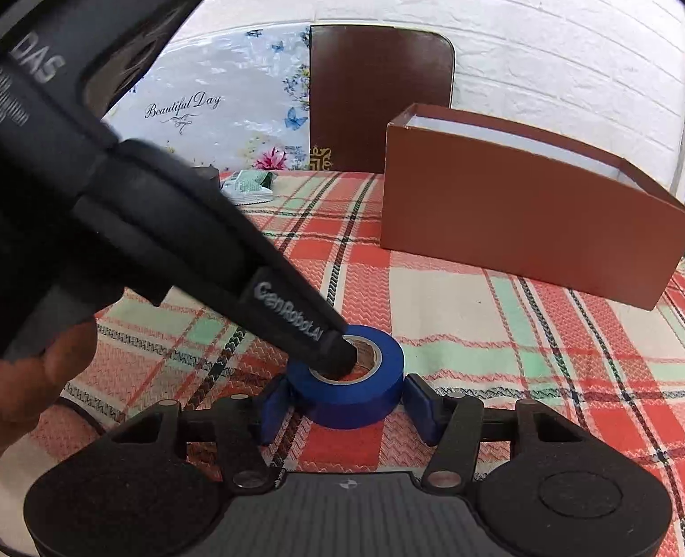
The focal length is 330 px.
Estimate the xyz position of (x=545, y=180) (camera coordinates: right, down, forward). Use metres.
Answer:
(0.144, -0.073, 0.196)

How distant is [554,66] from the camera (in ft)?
1.17

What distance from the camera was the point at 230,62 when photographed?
1.393 ft

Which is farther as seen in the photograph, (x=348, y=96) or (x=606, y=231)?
(x=348, y=96)

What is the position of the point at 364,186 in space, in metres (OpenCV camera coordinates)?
(0.027, -0.116, 0.403)

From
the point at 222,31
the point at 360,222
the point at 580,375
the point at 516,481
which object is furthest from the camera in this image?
the point at 222,31

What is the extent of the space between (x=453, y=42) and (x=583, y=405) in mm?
465

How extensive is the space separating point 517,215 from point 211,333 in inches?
9.03

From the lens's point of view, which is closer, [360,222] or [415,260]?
[415,260]

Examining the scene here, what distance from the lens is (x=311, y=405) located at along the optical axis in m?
0.12

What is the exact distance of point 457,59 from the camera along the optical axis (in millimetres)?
374

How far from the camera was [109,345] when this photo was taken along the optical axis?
0.18 metres

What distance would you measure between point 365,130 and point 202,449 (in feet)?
1.49

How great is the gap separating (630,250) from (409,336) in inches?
8.11

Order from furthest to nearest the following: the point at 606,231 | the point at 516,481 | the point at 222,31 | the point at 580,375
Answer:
the point at 222,31
the point at 606,231
the point at 580,375
the point at 516,481

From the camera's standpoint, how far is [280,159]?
1.629 ft

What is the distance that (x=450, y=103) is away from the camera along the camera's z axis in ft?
1.34

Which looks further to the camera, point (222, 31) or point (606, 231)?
point (222, 31)

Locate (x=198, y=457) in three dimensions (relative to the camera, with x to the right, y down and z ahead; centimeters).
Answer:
(-6.0, 7.2, 11.1)

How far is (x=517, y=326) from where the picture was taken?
19.9cm

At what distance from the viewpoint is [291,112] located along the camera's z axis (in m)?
0.46

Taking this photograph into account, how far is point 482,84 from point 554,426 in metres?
0.48

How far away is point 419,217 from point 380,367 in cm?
15.9
